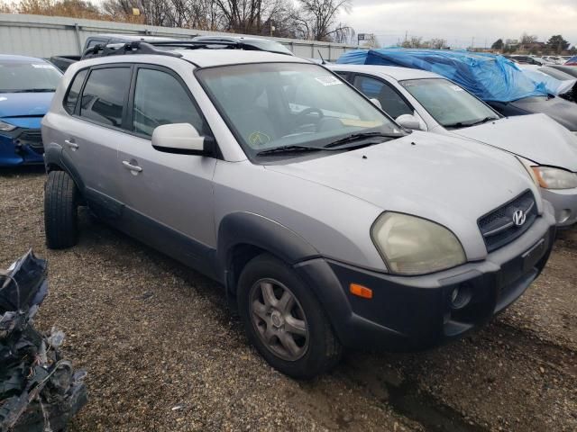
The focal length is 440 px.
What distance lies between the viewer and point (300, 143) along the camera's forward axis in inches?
102

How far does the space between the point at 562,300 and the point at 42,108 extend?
7021 mm

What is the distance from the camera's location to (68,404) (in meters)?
1.79

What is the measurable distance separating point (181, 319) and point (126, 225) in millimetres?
998

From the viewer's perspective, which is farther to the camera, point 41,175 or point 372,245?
point 41,175

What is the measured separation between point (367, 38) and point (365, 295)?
35860mm

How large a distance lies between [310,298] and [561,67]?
1412 centimetres

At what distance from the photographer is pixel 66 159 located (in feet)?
12.9

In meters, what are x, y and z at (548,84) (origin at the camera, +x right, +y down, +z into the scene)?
(6.06, -3.08, 10.18)

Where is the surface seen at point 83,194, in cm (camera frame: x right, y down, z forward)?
(-183, -19, 390)

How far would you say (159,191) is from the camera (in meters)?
2.95

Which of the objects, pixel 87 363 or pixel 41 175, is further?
pixel 41 175

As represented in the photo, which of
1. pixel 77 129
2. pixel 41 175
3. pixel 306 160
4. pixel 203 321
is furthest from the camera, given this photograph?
pixel 41 175

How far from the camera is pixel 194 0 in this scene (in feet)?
112

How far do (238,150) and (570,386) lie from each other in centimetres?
223

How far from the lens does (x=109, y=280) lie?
11.5ft

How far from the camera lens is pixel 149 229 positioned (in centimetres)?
321

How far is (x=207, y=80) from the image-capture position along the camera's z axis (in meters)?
2.73

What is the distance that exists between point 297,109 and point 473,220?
1.41 metres

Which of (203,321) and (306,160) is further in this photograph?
(203,321)

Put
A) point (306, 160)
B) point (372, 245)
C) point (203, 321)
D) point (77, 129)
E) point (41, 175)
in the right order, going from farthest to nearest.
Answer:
1. point (41, 175)
2. point (77, 129)
3. point (203, 321)
4. point (306, 160)
5. point (372, 245)

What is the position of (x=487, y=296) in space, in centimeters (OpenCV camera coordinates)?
(89, 36, 196)

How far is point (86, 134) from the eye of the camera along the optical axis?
3.63 m
